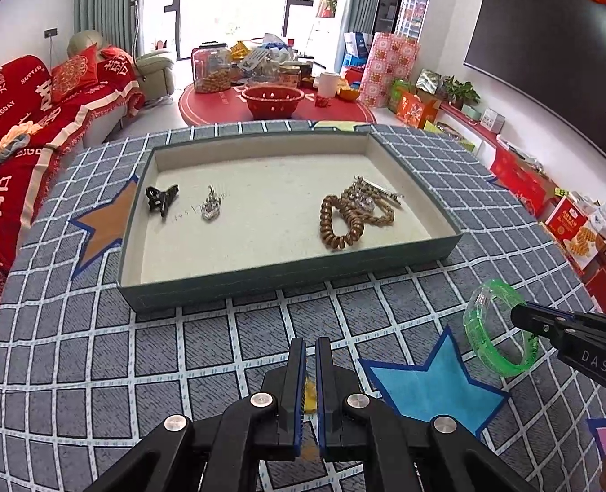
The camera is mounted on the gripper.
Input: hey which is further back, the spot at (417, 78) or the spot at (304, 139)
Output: spot at (417, 78)
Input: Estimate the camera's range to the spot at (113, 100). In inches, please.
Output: 49
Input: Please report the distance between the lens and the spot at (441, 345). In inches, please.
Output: 7
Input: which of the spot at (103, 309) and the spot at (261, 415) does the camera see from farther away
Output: spot at (103, 309)
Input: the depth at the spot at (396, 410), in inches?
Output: 6
